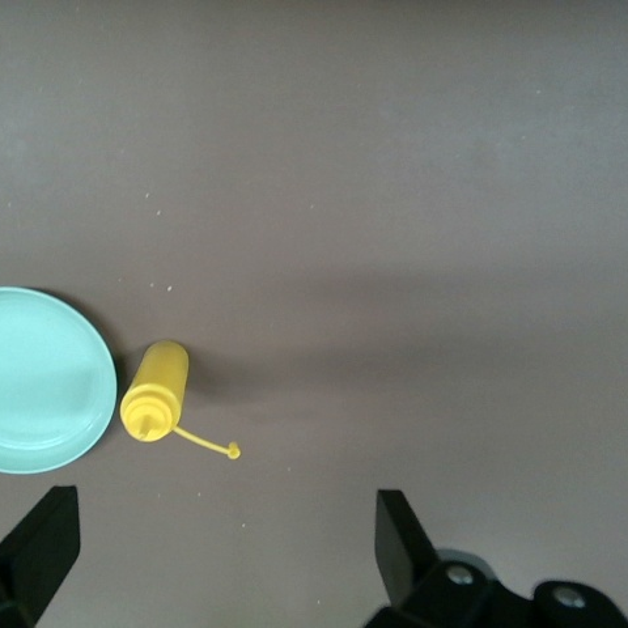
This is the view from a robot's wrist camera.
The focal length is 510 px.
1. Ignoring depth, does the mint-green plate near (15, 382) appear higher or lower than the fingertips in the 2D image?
higher
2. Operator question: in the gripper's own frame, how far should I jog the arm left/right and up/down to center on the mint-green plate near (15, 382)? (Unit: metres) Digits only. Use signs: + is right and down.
-0.249, 0.052
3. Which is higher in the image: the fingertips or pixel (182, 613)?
the fingertips
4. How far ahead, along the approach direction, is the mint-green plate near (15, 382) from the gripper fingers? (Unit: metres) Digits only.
0.362
